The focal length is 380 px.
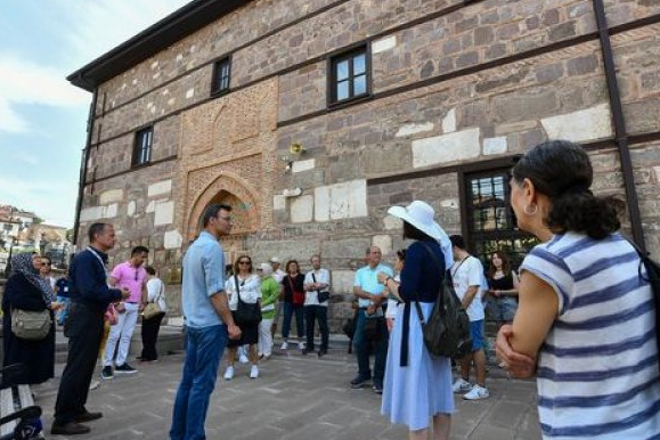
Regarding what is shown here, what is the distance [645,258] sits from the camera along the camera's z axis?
1.00 meters

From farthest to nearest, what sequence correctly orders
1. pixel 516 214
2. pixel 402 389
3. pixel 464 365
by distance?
pixel 464 365, pixel 402 389, pixel 516 214

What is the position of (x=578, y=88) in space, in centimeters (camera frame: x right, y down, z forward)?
(353, -186, 538)

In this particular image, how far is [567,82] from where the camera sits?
547 centimetres

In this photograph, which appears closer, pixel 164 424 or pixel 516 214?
pixel 516 214

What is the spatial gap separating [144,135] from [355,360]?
939 centimetres

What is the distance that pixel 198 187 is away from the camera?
31.4ft

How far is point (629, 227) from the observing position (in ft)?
15.8

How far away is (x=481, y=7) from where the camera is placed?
6401mm

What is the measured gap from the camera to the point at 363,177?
23.2ft

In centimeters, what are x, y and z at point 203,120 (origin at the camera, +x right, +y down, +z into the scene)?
(-319, -250, 987)

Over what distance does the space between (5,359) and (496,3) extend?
7.85 meters

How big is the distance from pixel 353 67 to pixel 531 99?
3.57 metres

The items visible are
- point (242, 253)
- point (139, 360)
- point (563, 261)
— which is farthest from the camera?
point (242, 253)

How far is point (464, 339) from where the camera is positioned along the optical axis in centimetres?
213

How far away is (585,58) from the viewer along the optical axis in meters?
5.40

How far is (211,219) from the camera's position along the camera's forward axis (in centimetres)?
291

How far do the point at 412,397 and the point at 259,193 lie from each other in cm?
688

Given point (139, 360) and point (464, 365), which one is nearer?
point (464, 365)

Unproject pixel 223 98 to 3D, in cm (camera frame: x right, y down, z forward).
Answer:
(-260, -298, 963)

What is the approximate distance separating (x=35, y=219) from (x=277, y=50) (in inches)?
2254

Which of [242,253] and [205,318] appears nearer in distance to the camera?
[205,318]

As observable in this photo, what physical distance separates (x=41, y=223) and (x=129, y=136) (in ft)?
195
